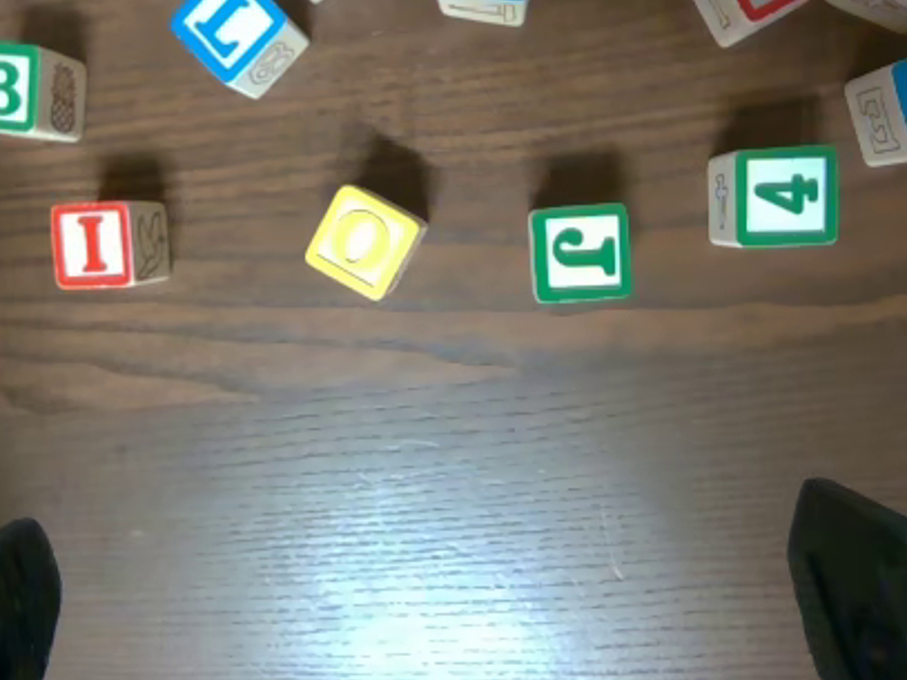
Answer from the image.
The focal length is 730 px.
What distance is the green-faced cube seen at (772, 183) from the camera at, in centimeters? Estimated at 22.1 centimeters.
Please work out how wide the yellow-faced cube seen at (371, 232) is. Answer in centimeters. I'd say 3.0 centimeters.
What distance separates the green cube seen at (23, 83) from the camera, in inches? 9.8 inches or so.
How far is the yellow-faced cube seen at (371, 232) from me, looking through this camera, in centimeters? Somewhere near 23.9 centimeters.
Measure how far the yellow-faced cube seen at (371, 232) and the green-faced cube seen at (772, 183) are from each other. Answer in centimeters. roughly 12.6 centimeters
